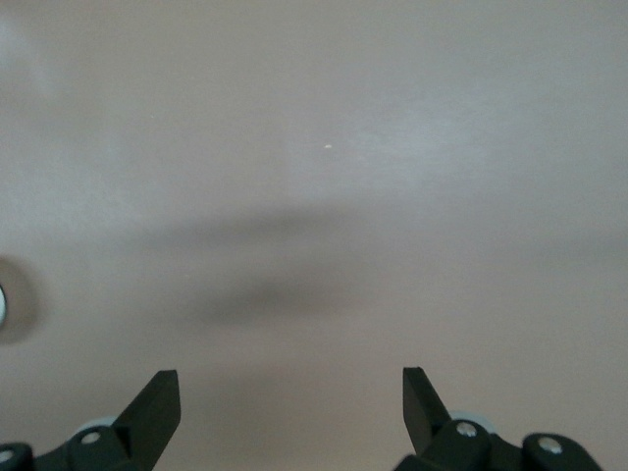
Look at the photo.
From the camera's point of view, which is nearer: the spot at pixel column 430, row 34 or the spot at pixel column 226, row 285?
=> the spot at pixel column 430, row 34
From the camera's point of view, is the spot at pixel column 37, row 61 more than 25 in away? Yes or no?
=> no
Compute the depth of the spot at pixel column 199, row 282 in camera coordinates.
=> 18.8 in
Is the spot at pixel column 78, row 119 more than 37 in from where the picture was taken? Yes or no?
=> no
